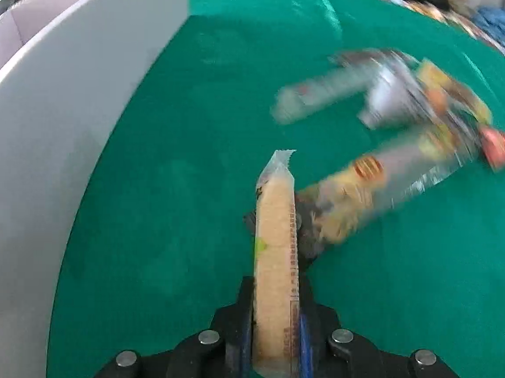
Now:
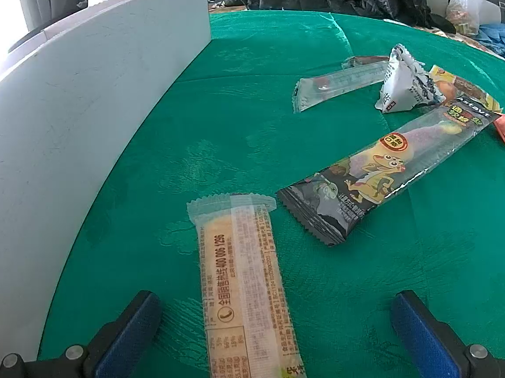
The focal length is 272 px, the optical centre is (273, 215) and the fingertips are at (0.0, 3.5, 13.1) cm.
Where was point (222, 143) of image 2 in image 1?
[195, 163]
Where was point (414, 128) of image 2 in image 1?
[394, 152]
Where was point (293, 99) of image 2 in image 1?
[272, 113]
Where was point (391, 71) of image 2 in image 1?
[381, 83]
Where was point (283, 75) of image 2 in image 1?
[266, 70]
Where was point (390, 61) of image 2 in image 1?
[381, 71]
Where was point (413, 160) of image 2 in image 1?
[384, 192]
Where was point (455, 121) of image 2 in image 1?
[439, 144]
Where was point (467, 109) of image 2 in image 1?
[454, 128]
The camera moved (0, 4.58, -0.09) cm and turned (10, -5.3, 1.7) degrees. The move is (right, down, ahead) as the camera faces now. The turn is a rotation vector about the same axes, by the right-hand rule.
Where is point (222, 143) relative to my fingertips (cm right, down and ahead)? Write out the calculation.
Same point in image 1: (195, 163)
Lens distortion: small
Without the rotation = (195, 163) rotated by (-10, 5.3, -1.7) degrees = (222, 214)
Disparity in y = 214 − 143 = 71 px
Pixels from centre = 214 − 215 = -1 px
Depth = (focal length × move down − pixels from centre × move ahead) ÷ disparity = (272 × 4.58 − (-1) × (-0.09)) ÷ 71 = (1245.76 − 0.09) ÷ 71 = 1245.67 ÷ 71 = 17.5 cm
Right of the camera ≈ -3.4 cm
Down from the camera ≈ -4.9 cm
From the fingertips = (right, down, depth) − fingertips = (-3.4, -4.9, 17.5) − (0.0, 3.5, 13.1) = (-3.4, -8.4, 4.4) cm
Between the fingers? no
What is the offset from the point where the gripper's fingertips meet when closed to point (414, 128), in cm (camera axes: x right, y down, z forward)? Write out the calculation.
Same point in image 1: (394, 152)
Lens distortion: too large to triangulate
Depth by eye ≈ 15.8 cm
Right of the camera ≈ 9.5 cm
Down from the camera ≈ -5.9 cm
From the fingertips = (right, down, depth) − fingertips = (9.5, -5.9, 15.8) − (0.0, 3.5, 13.1) = (9.5, -9.4, 2.7) cm
Between the fingers? no
